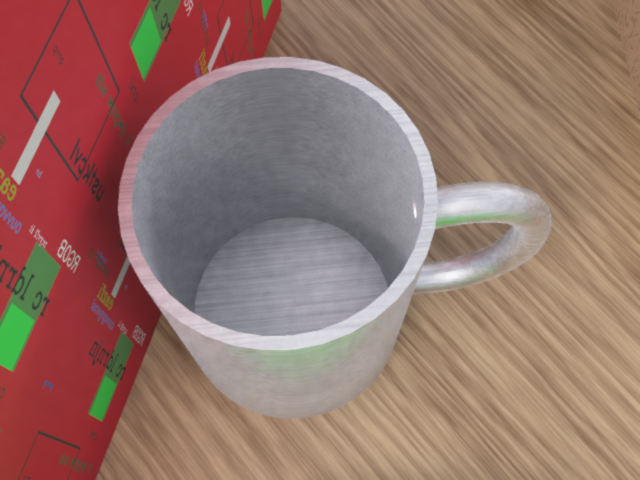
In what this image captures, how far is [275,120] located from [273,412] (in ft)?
0.303

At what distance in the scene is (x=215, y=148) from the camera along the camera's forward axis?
0.218m

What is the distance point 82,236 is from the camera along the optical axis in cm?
18.8

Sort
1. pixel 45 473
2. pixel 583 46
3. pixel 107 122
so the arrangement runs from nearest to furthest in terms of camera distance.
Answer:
pixel 107 122 → pixel 45 473 → pixel 583 46

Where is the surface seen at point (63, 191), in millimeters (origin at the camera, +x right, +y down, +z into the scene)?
(-54, -10, 171)

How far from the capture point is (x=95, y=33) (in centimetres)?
16.5

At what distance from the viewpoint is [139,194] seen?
187 mm

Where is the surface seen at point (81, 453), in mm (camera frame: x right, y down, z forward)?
(-68, 61, 232)

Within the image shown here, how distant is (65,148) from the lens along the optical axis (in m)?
0.166

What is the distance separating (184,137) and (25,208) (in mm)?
54

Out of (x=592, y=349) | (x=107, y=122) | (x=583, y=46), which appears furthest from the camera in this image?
(x=583, y=46)

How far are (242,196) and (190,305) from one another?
0.039m

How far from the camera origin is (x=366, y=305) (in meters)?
0.269

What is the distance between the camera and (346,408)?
261mm

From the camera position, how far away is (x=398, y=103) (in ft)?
0.985

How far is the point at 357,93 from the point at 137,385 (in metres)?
0.129

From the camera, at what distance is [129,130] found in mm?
197

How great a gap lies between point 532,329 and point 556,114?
0.272ft

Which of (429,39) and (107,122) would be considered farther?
(429,39)

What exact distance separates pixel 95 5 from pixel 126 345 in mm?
115

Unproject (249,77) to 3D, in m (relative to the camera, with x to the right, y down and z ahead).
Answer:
(-0.017, -0.039, 0.194)

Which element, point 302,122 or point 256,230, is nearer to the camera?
point 302,122

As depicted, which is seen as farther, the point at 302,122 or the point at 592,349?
the point at 592,349
